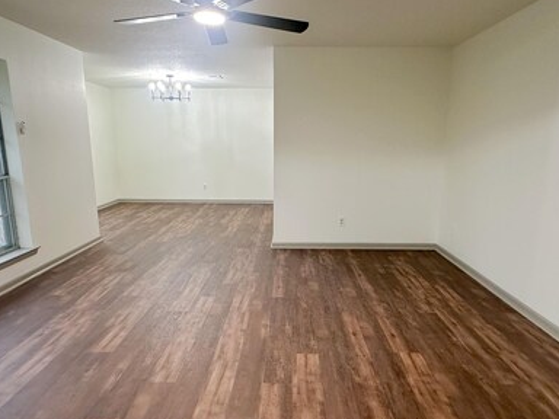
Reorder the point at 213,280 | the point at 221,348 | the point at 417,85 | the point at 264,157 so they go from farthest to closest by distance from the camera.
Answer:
the point at 264,157 → the point at 417,85 → the point at 213,280 → the point at 221,348

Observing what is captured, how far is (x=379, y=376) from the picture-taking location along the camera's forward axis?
7.91 feet

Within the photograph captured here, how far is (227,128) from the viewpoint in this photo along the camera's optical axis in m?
8.44

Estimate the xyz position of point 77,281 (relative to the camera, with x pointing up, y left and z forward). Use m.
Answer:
(-0.79, 2.18, 4.09)

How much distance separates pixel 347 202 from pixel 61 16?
3.75m

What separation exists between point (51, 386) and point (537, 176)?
3901mm

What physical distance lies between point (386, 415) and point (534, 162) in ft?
8.02

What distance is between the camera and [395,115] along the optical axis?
4.94 meters

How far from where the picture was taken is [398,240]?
5208 mm

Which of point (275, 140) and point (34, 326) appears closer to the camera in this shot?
point (34, 326)

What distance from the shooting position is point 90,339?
2.89 meters

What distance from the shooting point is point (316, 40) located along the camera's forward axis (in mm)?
4422

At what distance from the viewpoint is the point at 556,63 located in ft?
9.51

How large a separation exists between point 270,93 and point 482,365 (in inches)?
277

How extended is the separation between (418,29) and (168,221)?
5043 mm

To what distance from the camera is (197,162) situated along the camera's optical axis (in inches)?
338

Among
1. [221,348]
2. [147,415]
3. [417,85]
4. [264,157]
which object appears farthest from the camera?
[264,157]

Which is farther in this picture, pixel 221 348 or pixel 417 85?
pixel 417 85

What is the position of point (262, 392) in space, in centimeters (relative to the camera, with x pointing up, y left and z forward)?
(-111, 10, 226)

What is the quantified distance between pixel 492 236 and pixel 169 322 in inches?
127

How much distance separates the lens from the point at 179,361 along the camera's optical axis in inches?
102

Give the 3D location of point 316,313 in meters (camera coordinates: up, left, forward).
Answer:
(-0.92, -0.33, 3.29)

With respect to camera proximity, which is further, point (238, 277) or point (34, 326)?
point (238, 277)
